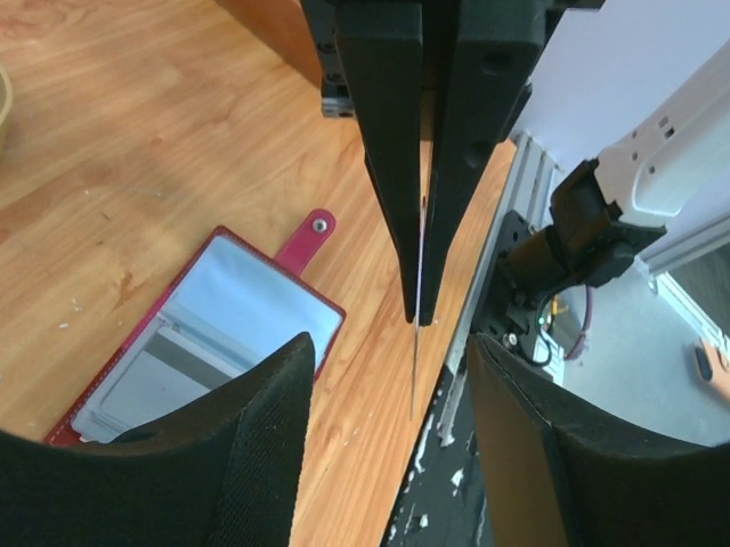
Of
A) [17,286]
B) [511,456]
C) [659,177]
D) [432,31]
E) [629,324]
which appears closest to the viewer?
[511,456]

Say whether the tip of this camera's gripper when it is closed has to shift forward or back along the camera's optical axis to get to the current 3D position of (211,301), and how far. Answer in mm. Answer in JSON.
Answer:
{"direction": "forward", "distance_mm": 140}

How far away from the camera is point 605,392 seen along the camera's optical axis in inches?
19.74

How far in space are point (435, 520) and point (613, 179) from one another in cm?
28.1

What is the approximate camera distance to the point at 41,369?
0.772 feet

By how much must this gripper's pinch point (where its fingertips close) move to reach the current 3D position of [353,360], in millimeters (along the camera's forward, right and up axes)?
(191, -16, -40)

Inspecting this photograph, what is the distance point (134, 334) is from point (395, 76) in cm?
20.6

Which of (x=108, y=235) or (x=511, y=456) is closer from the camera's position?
(x=511, y=456)

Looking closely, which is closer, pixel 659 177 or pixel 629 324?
pixel 659 177

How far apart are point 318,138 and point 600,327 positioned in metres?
0.387

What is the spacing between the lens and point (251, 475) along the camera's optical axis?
0.081 metres

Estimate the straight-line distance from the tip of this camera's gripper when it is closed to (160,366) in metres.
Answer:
0.152

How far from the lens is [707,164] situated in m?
0.321

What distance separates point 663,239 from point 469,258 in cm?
42.4

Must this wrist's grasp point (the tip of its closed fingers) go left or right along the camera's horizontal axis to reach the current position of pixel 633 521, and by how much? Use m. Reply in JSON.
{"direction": "right", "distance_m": 0.020}

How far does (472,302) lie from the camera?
0.449 m

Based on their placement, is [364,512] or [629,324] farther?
[629,324]

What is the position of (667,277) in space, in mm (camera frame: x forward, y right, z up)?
(778, 498, -7)

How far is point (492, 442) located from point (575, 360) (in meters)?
0.441

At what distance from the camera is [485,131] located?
14.3 cm

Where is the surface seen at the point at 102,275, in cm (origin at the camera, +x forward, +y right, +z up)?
(27.1, -14.1, -0.1)

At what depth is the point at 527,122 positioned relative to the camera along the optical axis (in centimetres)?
71.5

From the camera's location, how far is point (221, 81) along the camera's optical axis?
39.4 centimetres

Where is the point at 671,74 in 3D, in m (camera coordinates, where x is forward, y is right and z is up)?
(0.605, 0.392, 0.255)

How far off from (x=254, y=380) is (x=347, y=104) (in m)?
0.131

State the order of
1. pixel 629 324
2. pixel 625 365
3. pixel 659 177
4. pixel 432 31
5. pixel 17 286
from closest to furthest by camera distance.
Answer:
pixel 432 31
pixel 17 286
pixel 659 177
pixel 625 365
pixel 629 324

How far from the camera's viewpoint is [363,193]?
1.416 ft
